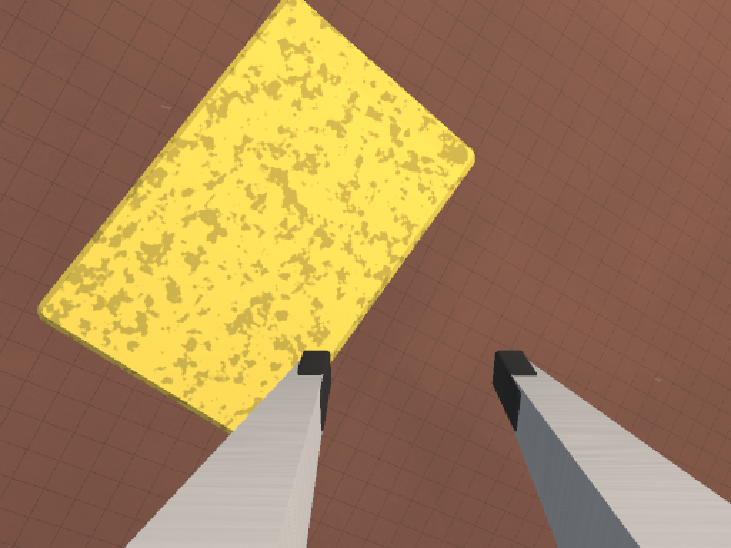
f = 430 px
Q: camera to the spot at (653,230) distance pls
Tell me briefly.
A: Around 17.5 cm.
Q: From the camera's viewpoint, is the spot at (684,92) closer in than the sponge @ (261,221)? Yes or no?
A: No
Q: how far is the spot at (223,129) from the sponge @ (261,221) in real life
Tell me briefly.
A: Looks like 2.6 cm.
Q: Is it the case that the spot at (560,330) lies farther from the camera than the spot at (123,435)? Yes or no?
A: Yes
